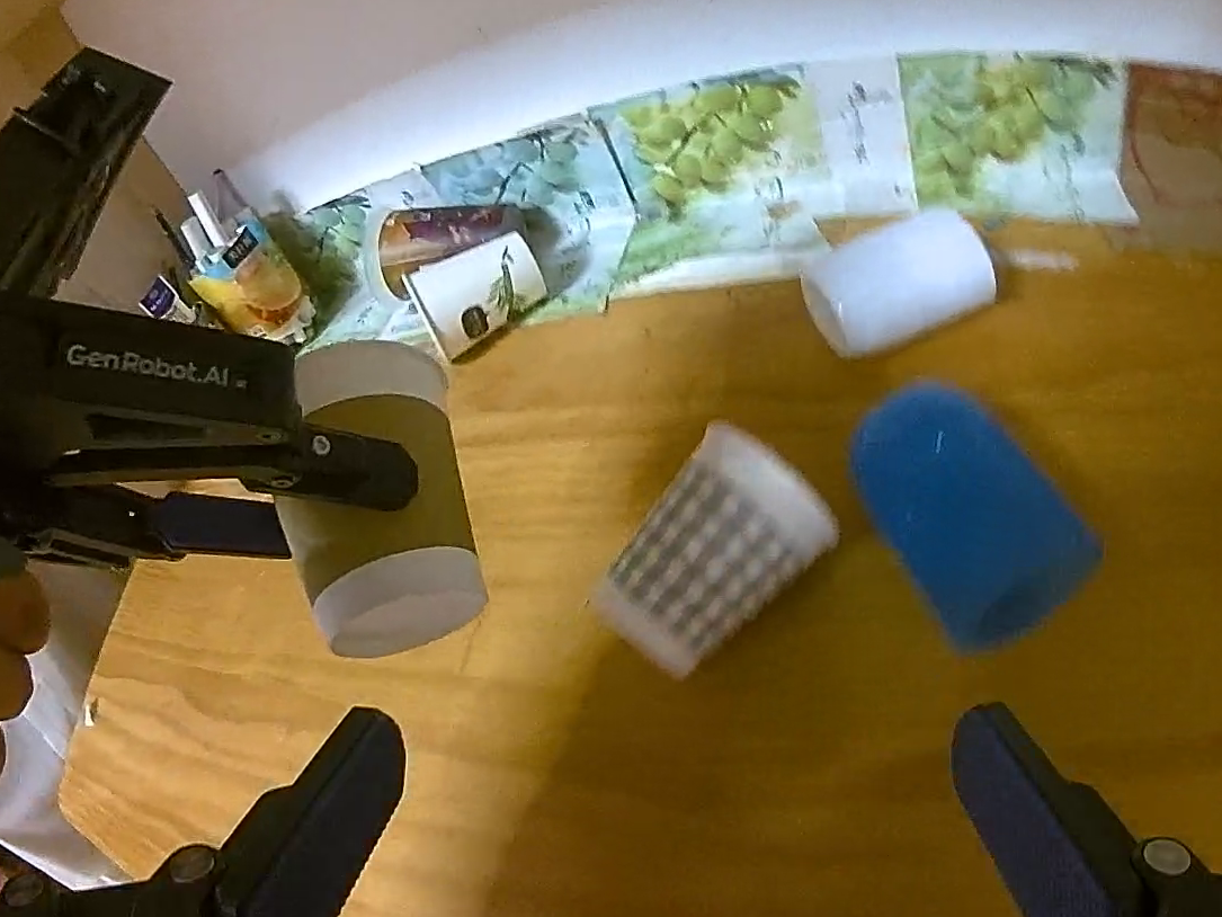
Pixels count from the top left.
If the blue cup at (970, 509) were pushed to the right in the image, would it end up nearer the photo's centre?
no
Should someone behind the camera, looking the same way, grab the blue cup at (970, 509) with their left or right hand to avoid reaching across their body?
right
